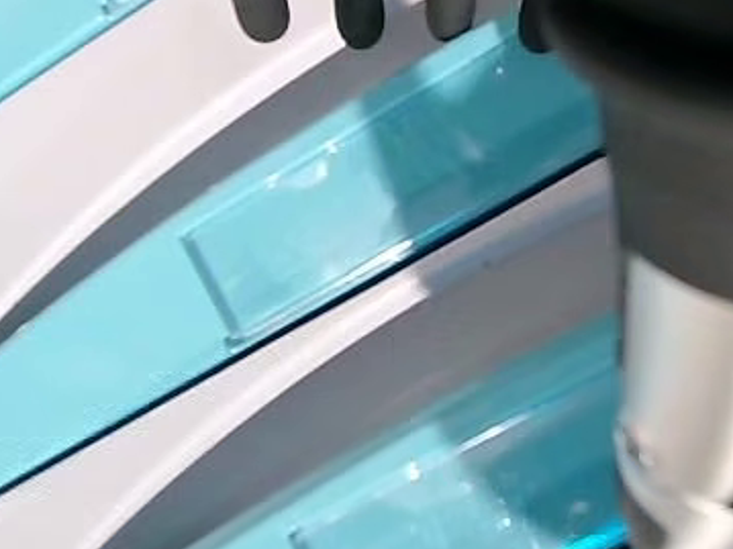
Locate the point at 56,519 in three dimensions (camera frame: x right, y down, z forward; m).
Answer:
(-0.098, 0.077, 0.211)

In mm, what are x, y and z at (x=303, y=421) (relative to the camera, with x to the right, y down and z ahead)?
(-18, 43, 190)

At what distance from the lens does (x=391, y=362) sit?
7.20 inches

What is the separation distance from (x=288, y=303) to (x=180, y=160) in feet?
0.223

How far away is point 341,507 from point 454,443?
0.034 meters

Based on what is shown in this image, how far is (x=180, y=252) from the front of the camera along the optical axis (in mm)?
198

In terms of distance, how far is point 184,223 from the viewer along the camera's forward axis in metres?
0.198

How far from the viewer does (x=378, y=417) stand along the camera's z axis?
0.184 meters

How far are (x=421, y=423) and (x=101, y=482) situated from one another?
0.110 metres

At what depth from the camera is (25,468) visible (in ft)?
0.697

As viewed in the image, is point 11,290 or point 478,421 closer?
point 478,421

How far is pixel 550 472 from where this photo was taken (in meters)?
0.152

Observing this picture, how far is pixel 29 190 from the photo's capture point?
9.33 inches

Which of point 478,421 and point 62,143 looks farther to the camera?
point 62,143

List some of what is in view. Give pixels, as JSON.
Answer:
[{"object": "clear rectangular handle plate", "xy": [372, 211]}]

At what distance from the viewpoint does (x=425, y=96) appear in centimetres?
17.9
